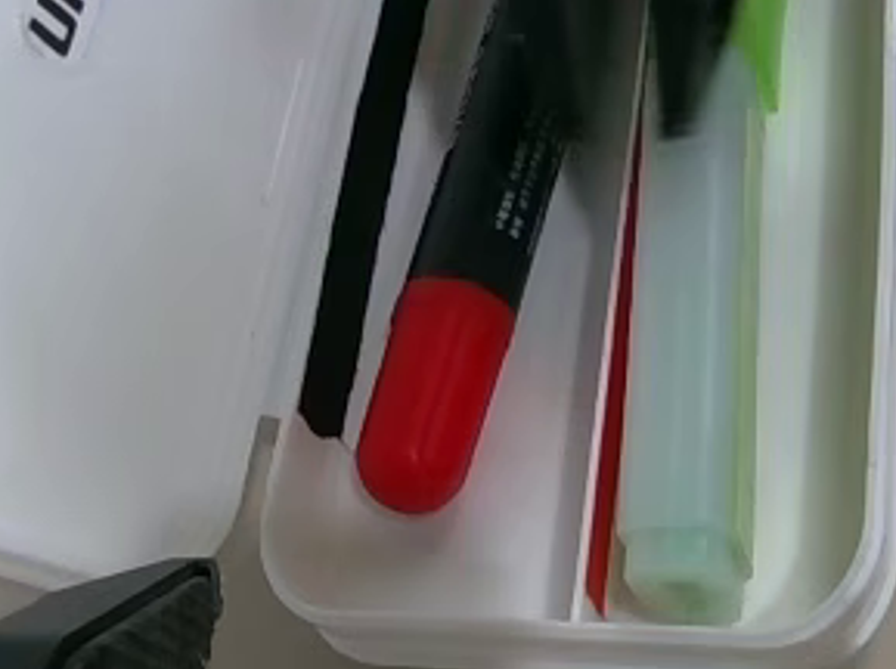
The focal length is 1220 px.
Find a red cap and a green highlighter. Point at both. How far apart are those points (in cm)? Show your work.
Red cap: at (451, 326), depth ~ 15.9 cm
Green highlighter: at (692, 332), depth ~ 14.9 cm
Difference in the image plane ~ 3.1 cm
Depth difference = 15.9 - 14.9 = 1.0 cm
Straight-line distance = sqrt(difference in the image plane**2 + depth difference**2) = sqrt(3.1**2 + 1.0**2) = 3.3 cm
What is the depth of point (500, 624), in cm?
14.5
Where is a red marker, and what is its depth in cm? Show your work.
Position in the image: (500, 171)
Opposite edges: (418, 249), (524, 283)
Size in the image = sqrt((524 - 418)**2 + (283 - 249)**2) = 111 px
Real size ~ 1.5 cm
Depth = focal length * real size / size in the image = 1220 * 1.5 / 111 = 16.5 cm
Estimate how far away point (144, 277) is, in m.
0.156
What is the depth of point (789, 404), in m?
0.162
